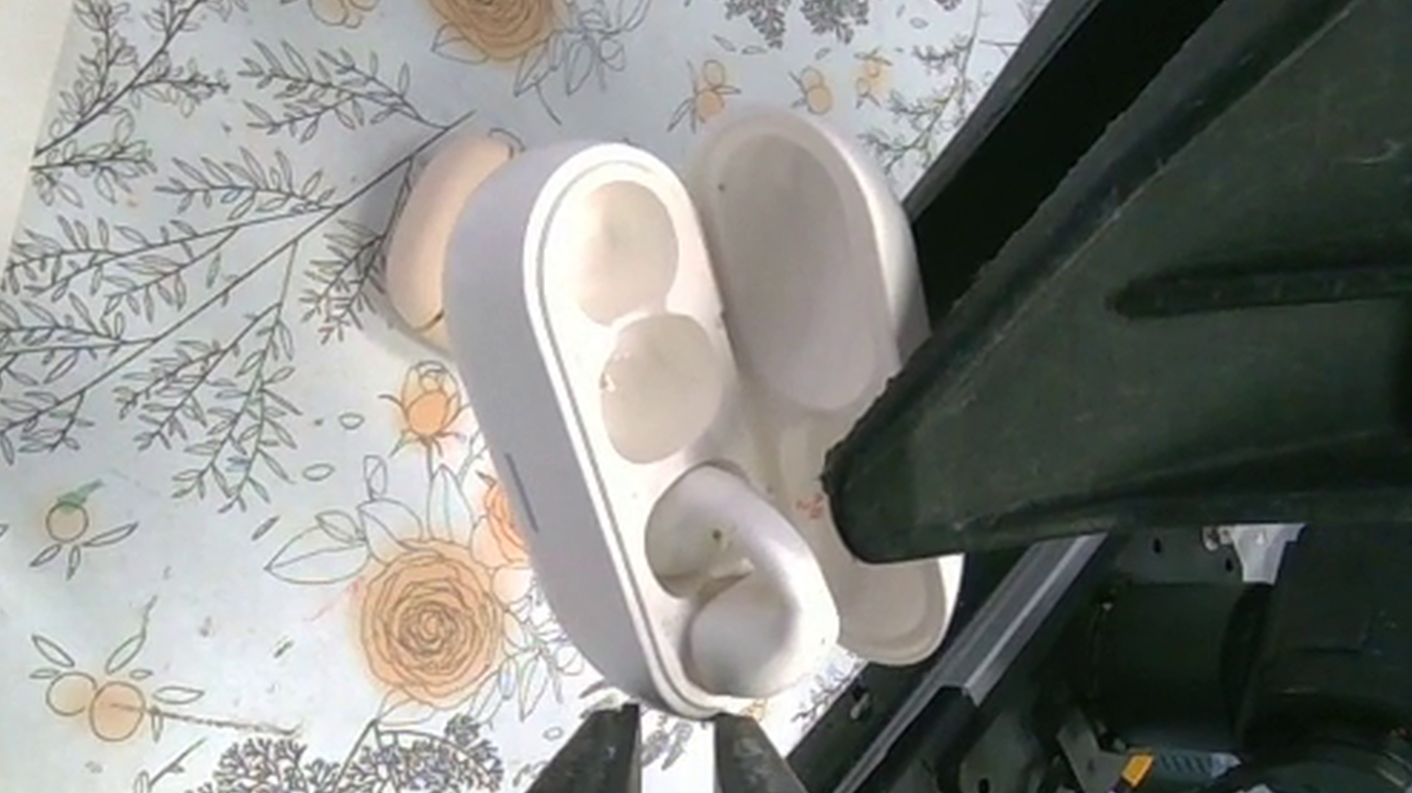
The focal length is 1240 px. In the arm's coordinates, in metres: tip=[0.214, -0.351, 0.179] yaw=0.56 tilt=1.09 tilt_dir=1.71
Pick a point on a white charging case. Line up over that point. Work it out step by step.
White charging case: at (685, 310)
Where the gripper would land: (222, 703)
Error right in the image ≈ -0.015 m (measured parallel to the ground, though from here the point appears right of the landing spot)
Error up in the image ≈ 0.045 m
Image right, in the arm's axes = (cos(yaw), sin(yaw)) = (cos(0.56), sin(0.56)) = (0.847, 0.531)
Image up, in the arm's axes = (-sin(yaw), cos(yaw)) = (-0.531, 0.847)
Move = error right × image right + error up × image up = -0.015 × (0.847, 0.531) + 0.045 × (-0.531, 0.847) = (-0.037, 0.030) m
New position = tip + move = (0.214, -0.351) + (-0.037, 0.030) = (0.177, -0.321) m
Length of the move = √((-0.037)² + 0.030²) = 0.048 m
Lined up before moving (within 0.02 m)? 0.048 ≥ 0.02, so no
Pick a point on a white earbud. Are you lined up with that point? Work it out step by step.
White earbud: at (728, 548)
Where the gripper would land: (222, 703)
Error right in the image ≈ -0.007 m (measured parallel to the ground, though from here the point appears right of the landing spot)
Error up in the image ≈ 0.021 m
Image right, in the arm's axes = (cos(yaw), sin(yaw)) = (cos(0.56), sin(0.56)) = (0.847, 0.531)
Image up, in the arm's axes = (-sin(yaw), cos(yaw)) = (-0.531, 0.847)
Move = error right × image right + error up × image up = -0.007 × (0.847, 0.531) + 0.021 × (-0.531, 0.847) = (-0.017, 0.014) m
New position = tip + move = (0.214, -0.351) + (-0.017, 0.014) = (0.197, -0.337) m
Length of the move = √((-0.017)² + 0.014²) = 0.022 m
Lined up (within 0.02 m)? 0.022 ≥ 0.02, so no
